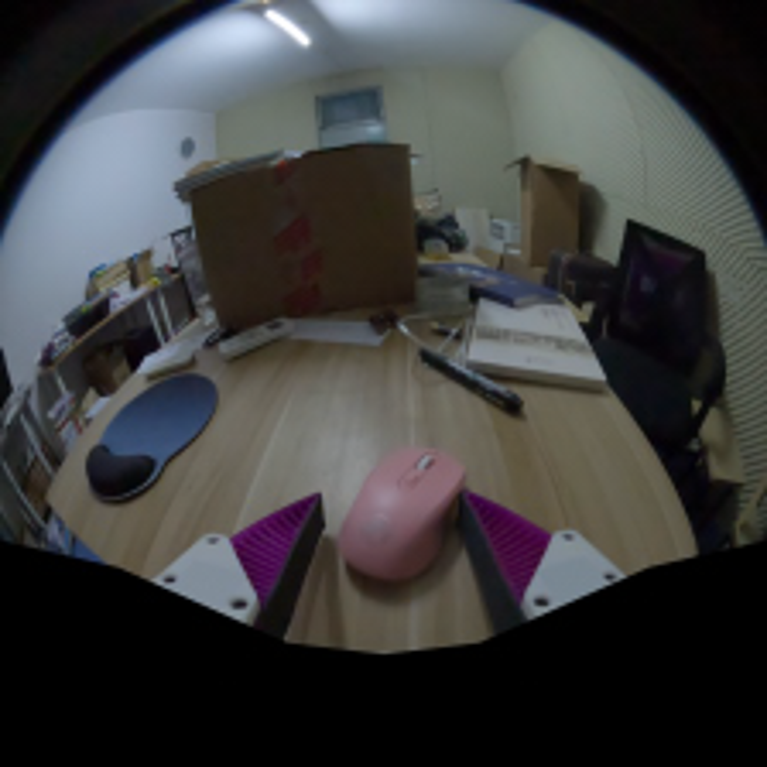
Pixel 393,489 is 1.8 inches above the work surface.
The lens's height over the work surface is 7.5 inches.
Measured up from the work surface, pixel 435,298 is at 1.2 inches.
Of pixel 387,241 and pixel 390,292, pixel 390,292 is lower.
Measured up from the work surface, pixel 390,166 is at 10.2 inches.
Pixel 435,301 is 1.0 inches above the work surface.
